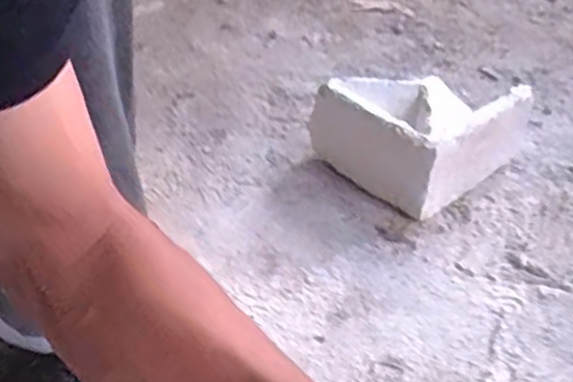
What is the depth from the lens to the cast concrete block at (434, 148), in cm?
79.3
